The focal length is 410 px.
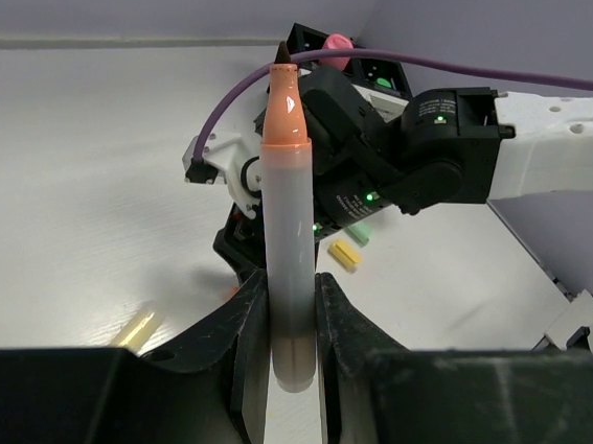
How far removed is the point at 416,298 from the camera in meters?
0.568

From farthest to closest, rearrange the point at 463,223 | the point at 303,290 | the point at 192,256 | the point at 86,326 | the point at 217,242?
the point at 463,223
the point at 192,256
the point at 86,326
the point at 217,242
the point at 303,290

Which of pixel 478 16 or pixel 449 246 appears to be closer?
pixel 449 246

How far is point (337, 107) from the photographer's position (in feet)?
0.905

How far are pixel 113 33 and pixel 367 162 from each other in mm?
561

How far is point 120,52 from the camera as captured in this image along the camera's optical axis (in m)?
0.617

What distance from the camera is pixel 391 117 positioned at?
0.612 meters

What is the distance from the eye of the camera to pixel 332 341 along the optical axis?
0.083 meters

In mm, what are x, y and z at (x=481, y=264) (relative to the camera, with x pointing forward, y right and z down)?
(668, 309, 72)

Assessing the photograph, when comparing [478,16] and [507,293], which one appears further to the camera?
[478,16]

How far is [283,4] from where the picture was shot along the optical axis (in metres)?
0.795

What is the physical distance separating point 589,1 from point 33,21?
2.703 ft

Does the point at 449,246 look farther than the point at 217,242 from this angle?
Yes

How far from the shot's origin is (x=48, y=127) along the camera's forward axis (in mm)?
493

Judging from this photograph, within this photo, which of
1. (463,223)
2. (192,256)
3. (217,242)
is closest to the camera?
(217,242)

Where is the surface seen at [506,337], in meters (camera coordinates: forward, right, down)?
(0.593, 0.315, 0.174)

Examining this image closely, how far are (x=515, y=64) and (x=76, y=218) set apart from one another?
751mm

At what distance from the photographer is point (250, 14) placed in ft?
2.530

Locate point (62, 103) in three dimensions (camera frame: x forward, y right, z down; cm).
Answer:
(52.1, -29.2, -14.7)

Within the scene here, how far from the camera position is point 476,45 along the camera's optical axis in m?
0.777

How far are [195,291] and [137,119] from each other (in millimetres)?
260

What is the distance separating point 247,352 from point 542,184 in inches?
10.44

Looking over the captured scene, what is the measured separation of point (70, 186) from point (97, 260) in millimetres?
99
